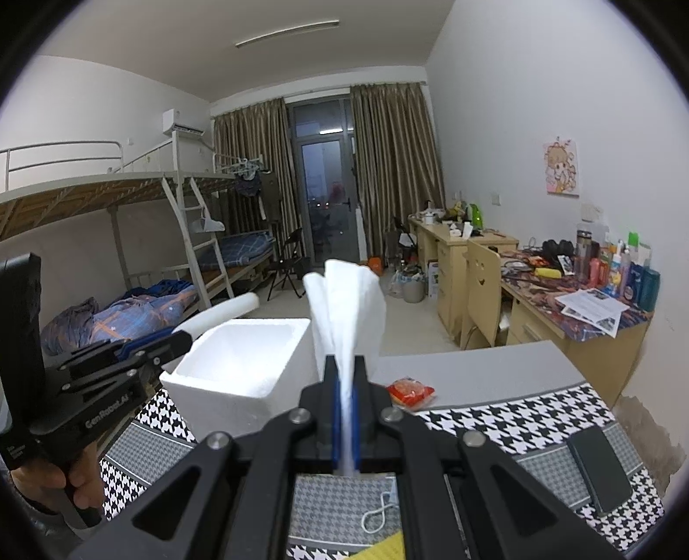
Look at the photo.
camera to the surface at (193, 297) distance pls
Use centimeters. Tell me briefly.
That's 181 centimeters.
camera to the surface at (248, 275) distance pls
Use centimeters. Tell me briefly.
That's 324 centimeters.
camera to the surface at (190, 201) distance pls
Use centimeters. Tell me briefly.
That's 306 centimeters.
camera to the surface at (238, 158) distance pls
Use centimeters. Tell me briefly.
That's 327 centimeters.
camera to the surface at (401, 129) distance pls
Use centimeters. Tell me briefly.
That's 327 centimeters.
camera to the surface at (566, 228) distance pls
Use centimeters. Tell me briefly.
That's 105 centimeters.
Please determine how far apart the surface at (248, 275) and the surface at (238, 158) are. Use centimeters. Tell me briefly.
About 168 centimeters apart.
